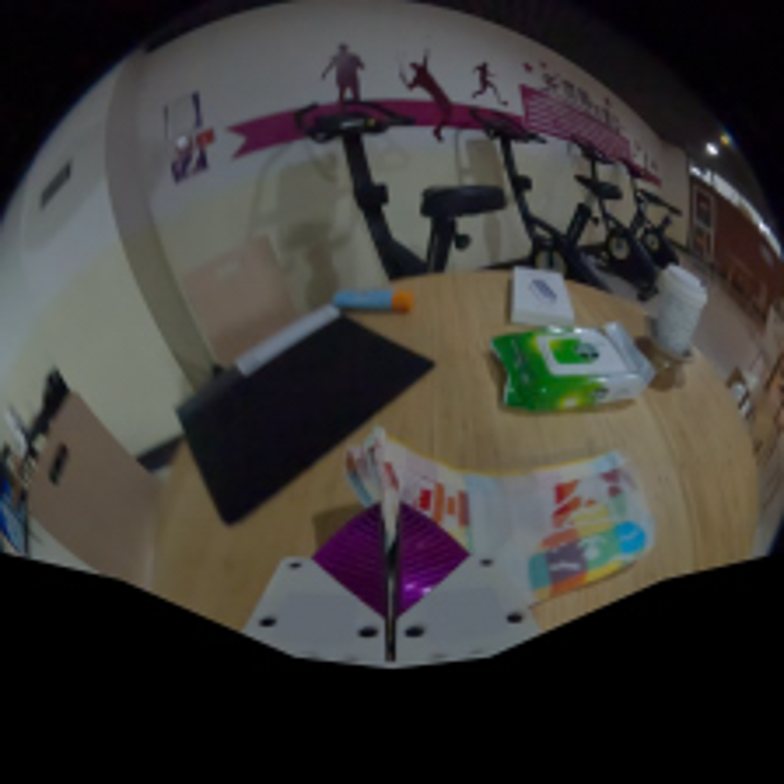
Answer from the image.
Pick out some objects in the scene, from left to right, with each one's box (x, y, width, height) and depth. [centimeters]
1. black folder: [178, 315, 256, 210]; 34.3 cm
2. brown chair: [182, 238, 116, 130]; 105.5 cm
3. black exercise bike: [294, 102, 210, 178]; 120.2 cm
4. blue and orange tube: [332, 290, 81, 22]; 54.9 cm
5. black exercise bike: [469, 108, 140, 182]; 162.9 cm
6. green wet wipes pack: [490, 322, 164, 88]; 32.6 cm
7. white box: [511, 266, 63, 60]; 46.8 cm
8. black exercise bike: [570, 136, 88, 165]; 211.8 cm

